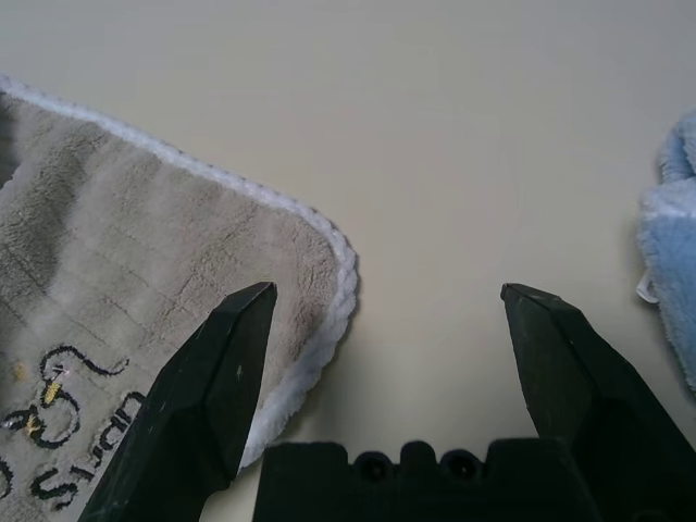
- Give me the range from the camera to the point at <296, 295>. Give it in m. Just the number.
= 0.164
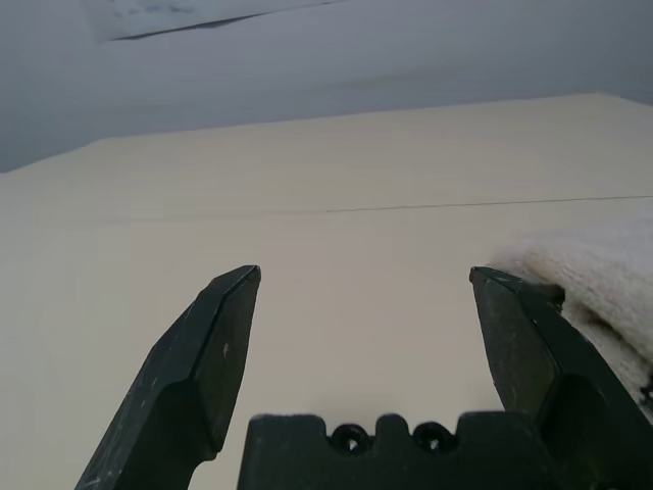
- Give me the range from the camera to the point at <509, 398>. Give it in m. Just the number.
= 0.095
